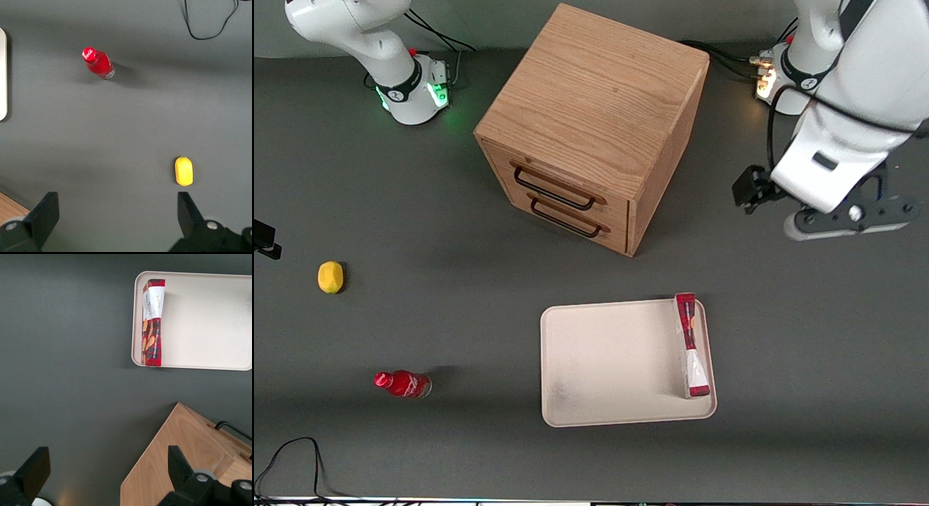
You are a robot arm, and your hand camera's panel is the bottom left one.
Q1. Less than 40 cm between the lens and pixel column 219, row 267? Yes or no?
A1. No.

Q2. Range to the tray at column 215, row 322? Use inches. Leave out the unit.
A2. 23.5

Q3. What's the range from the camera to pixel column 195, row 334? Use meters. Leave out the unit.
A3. 0.604

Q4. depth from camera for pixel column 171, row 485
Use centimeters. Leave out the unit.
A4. 42.7

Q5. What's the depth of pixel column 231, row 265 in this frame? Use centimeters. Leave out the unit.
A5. 57.0

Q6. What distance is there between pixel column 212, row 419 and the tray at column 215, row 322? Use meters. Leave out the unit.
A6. 0.301

